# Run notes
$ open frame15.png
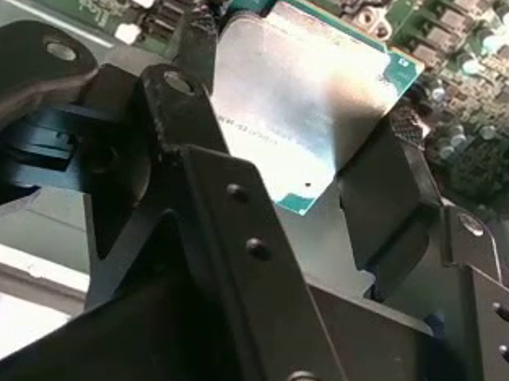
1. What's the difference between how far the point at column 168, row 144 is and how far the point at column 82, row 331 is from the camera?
1.1 in.
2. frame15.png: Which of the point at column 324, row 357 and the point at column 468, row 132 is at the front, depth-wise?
The point at column 324, row 357.
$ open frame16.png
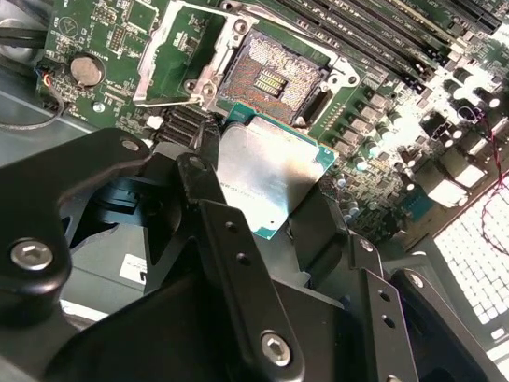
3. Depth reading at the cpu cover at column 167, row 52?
9.4 in.
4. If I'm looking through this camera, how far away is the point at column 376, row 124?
10.7 in.
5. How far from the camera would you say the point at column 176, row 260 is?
3.8 in.
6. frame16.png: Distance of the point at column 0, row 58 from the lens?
9.9 in.
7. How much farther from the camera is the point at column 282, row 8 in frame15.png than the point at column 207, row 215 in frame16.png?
2.3 in.
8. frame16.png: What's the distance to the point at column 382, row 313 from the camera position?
3.5 in.
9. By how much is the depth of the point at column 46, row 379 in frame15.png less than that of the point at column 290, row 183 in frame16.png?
3.5 in.
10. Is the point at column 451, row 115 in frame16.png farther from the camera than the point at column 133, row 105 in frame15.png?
Yes.
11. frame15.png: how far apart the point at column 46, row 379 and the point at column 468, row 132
12.1 in.
